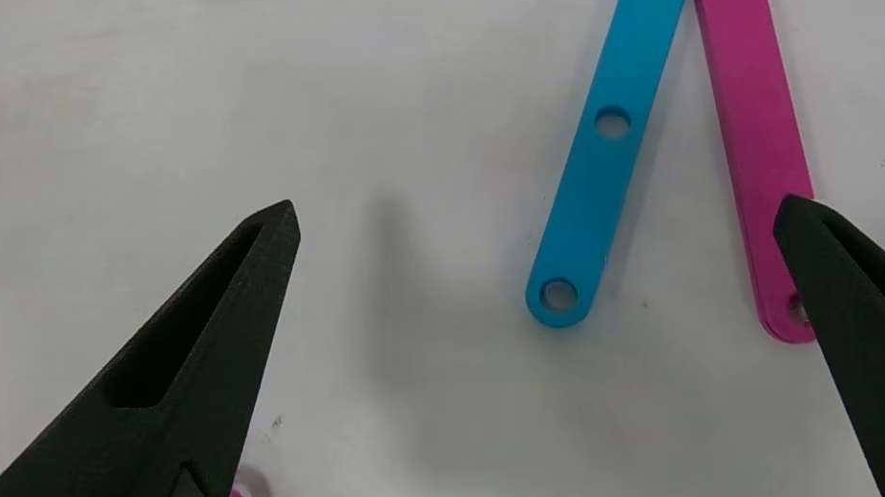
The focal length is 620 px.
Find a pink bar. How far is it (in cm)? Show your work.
Location: (766, 157)
Endpoints: (721, 130), (794, 115)
Span in the image = sqrt((794 - 721)**2 + (130 - 115)**2) = 75 px
Actual span ~ 1.9 cm
Distance = focal length * actual span / span in the image = 620 * 1.9 / 75 = 15.7 cm
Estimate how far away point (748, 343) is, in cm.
16.2
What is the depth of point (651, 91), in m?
0.172
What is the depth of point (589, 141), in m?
0.170
